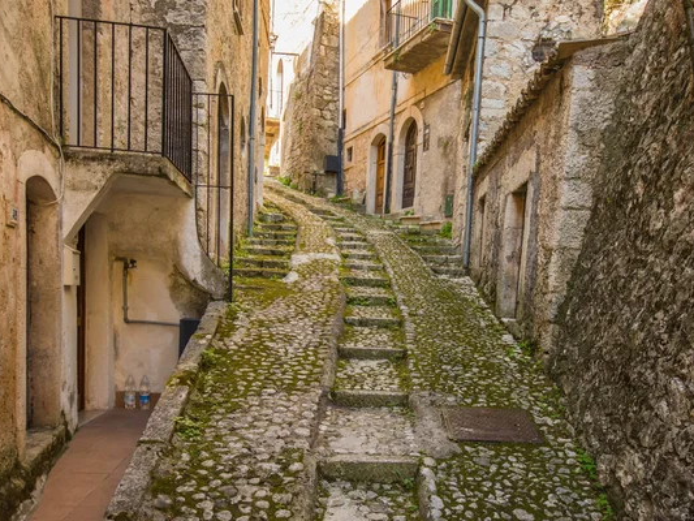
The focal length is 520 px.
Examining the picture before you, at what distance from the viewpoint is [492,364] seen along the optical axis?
4.99 metres

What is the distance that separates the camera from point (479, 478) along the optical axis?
3231 millimetres

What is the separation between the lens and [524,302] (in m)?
5.44

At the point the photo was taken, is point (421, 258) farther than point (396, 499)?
Yes

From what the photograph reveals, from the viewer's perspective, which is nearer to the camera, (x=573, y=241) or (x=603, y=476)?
(x=603, y=476)

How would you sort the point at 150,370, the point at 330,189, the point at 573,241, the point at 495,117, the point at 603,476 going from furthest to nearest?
the point at 330,189 > the point at 495,117 > the point at 150,370 > the point at 573,241 > the point at 603,476

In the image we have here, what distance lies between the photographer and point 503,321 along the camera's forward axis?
608cm

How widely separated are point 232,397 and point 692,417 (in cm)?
310

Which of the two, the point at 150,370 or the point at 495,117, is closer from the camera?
the point at 150,370

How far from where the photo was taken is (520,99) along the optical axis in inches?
212

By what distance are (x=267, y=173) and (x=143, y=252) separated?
21455 millimetres

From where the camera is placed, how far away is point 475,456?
11.4ft

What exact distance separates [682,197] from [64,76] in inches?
181

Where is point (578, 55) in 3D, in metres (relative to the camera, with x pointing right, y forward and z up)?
(1.94, 4.30, 1.71)

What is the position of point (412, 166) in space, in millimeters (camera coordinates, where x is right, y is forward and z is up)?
(1716, 13602, 2488)

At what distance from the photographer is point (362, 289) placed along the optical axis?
7416 millimetres

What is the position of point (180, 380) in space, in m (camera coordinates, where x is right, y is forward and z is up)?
(-1.33, 4.15, -0.96)

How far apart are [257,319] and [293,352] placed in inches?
36.8

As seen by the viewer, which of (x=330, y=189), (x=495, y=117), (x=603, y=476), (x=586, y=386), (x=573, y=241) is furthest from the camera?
(x=330, y=189)

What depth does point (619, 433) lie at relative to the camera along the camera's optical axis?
2910 millimetres

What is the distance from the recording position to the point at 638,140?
3.63 meters

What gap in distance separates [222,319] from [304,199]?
32.8 ft

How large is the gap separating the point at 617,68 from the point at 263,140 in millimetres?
9567
